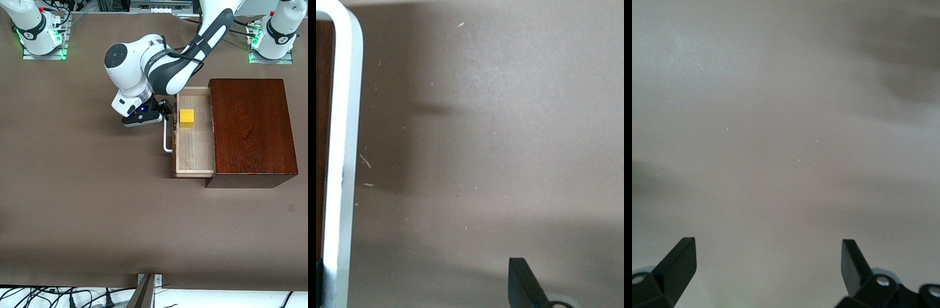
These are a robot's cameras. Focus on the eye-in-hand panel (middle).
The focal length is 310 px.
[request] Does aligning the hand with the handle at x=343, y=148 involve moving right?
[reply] no
